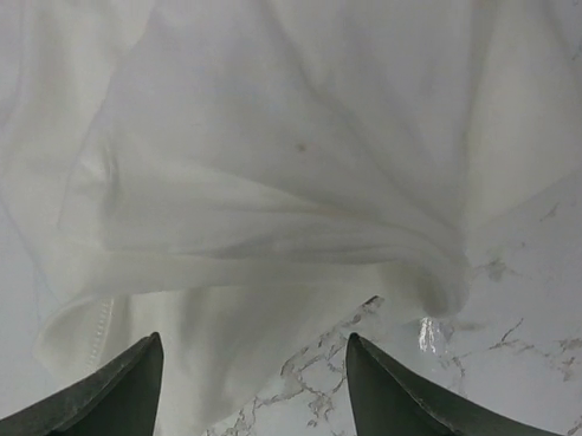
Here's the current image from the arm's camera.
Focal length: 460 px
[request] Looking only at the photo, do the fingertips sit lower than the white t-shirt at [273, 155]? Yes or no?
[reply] yes
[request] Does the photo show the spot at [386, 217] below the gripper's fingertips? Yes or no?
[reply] no
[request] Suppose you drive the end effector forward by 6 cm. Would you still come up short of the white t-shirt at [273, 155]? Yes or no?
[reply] no
